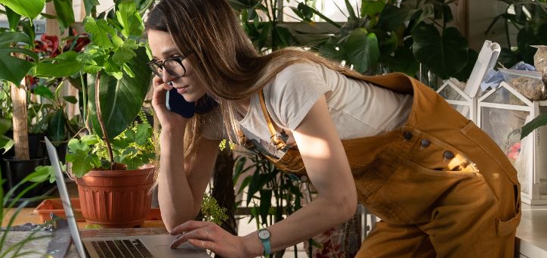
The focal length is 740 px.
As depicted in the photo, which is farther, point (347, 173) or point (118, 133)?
point (118, 133)

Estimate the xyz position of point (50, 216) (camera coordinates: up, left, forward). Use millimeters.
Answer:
(-235, 595, 1949)

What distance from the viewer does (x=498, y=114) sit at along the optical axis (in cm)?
247

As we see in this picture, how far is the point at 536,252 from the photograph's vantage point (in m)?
1.67

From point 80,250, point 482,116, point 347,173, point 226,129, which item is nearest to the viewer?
point 80,250

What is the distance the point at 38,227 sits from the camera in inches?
68.5

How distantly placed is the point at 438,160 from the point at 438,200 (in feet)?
0.38

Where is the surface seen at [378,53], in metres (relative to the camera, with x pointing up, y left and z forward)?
(0.28, -0.39, 2.78)

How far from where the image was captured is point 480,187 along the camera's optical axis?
1745 mm

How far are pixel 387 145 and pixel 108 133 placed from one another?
2.52 feet

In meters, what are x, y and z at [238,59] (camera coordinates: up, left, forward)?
(0.16, 0.08, 1.72)

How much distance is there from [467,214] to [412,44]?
1417 mm

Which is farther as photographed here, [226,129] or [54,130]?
[54,130]

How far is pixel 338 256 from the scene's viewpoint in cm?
324

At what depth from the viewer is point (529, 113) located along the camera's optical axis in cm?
223

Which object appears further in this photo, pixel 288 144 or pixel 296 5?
pixel 296 5

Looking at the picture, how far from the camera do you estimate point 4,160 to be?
254 cm

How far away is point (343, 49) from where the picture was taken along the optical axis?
2.85m

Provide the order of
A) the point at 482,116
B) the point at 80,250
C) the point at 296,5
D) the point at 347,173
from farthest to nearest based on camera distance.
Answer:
the point at 296,5
the point at 482,116
the point at 347,173
the point at 80,250

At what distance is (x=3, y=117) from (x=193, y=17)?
4.61ft

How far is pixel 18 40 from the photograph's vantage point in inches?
74.4

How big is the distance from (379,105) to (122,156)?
74cm

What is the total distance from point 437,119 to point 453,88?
110 cm
